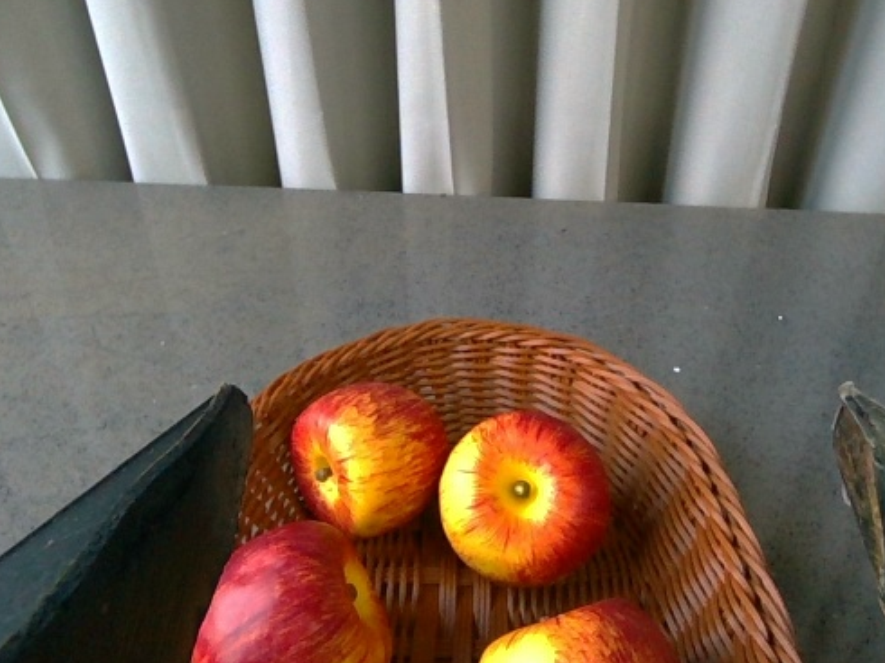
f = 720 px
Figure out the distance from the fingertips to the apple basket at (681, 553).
About 24.0 centimetres.

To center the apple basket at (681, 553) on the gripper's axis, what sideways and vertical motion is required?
8.1 centimetres to the right / 18.9 centimetres down.

